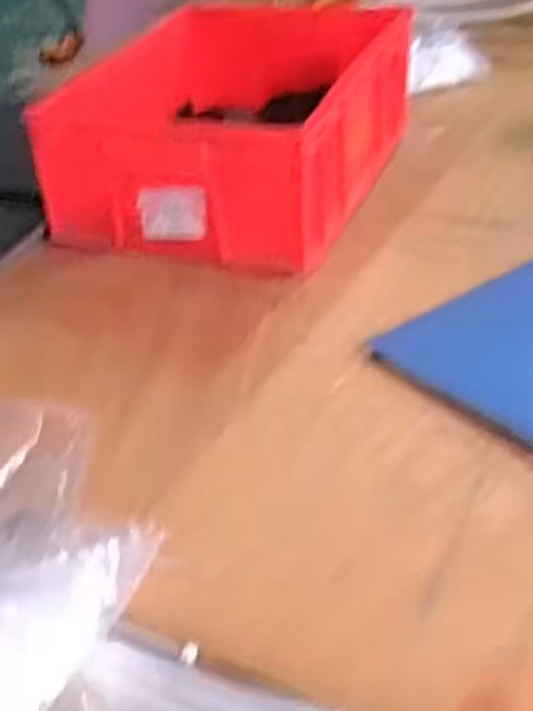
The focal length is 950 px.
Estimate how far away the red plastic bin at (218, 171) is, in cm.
104.8
